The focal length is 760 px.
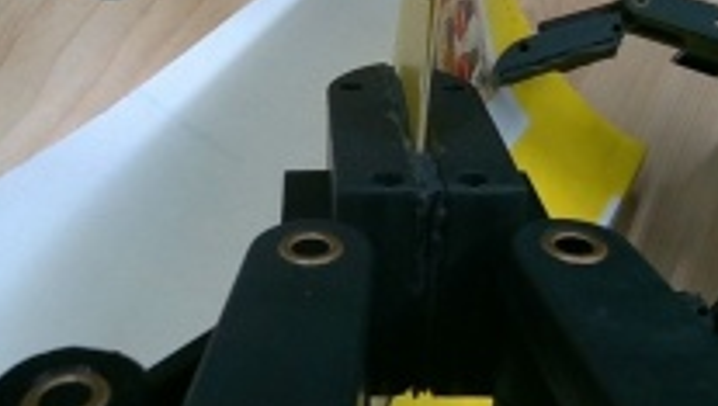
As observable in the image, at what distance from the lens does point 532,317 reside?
0.242 ft

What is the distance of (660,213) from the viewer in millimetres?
290

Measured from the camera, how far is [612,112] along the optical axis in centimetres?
31.1

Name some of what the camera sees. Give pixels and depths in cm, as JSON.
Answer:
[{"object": "book", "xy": [182, 203], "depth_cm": 24.2}]

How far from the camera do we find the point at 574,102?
27.9 cm

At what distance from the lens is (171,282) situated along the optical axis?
0.23 metres

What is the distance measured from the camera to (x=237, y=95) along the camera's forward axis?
268mm

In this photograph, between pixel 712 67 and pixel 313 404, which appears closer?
pixel 313 404

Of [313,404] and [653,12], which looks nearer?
[313,404]

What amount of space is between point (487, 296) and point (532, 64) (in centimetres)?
14.6

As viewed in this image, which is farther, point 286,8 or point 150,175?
point 286,8

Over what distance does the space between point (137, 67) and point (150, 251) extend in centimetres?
7.2

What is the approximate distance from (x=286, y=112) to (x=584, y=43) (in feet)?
0.35

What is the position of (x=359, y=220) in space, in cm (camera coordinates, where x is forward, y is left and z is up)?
(8.7, 0.0, -0.2)

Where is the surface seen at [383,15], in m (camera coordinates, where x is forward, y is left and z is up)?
(0.305, -0.010, 0.077)

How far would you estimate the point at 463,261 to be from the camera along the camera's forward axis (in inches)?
3.45

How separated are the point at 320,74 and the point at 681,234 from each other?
14.9 centimetres

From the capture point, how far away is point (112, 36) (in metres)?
0.27
